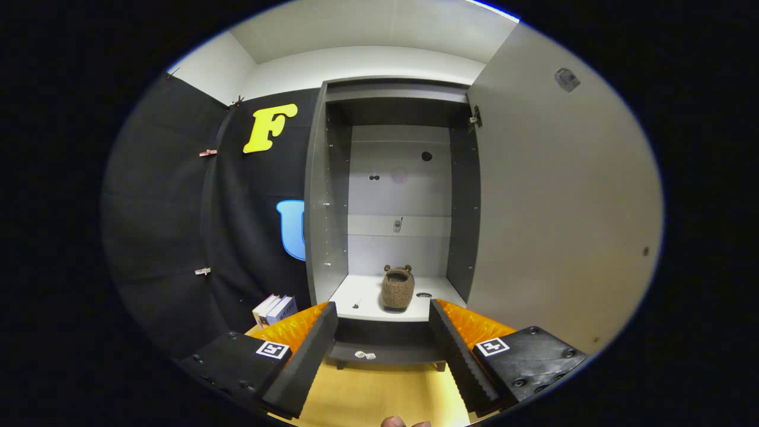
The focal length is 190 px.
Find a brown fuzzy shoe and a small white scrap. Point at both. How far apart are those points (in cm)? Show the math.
Brown fuzzy shoe: pixel (398, 287), depth ≈ 37.8 cm
Small white scrap: pixel (362, 354), depth ≈ 40.7 cm
Difference across the image ≈ 27.6 cm
Depth difference = 40.7 - 37.8 = 2.9 cm
Distance = √(difference across the image² + depth difference²) = √(27.6² + 2.9²) = 27.8 cm
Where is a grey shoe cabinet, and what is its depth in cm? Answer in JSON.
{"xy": [320, 196], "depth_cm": 38.9}
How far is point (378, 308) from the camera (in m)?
0.39
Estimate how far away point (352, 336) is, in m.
0.50
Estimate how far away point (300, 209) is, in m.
0.71
